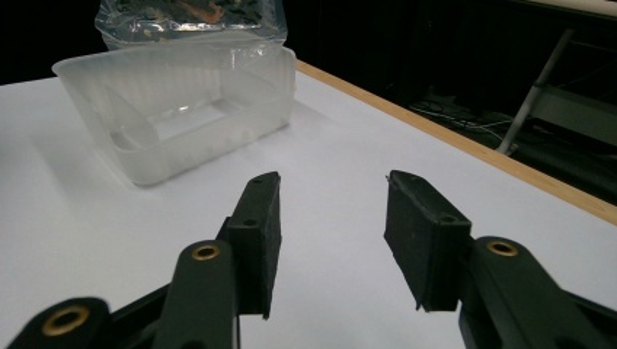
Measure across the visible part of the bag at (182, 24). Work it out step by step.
True span ≈ 19.9 cm
Edge pixels: (95, 24), (285, 24)
Span in the image = 285 − 95 = 190 px
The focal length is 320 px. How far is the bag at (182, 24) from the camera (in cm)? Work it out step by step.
Distance = focal length × true span / span in the image = 320 × 19.9 / 190 = 33.5 cm
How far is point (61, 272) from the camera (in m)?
0.240
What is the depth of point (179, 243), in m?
0.269
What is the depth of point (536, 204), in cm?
33.9
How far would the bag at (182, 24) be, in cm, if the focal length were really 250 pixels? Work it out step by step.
Distance = focal length × true span / span in the image = 250 × 19.9 / 190 = 26.2 cm
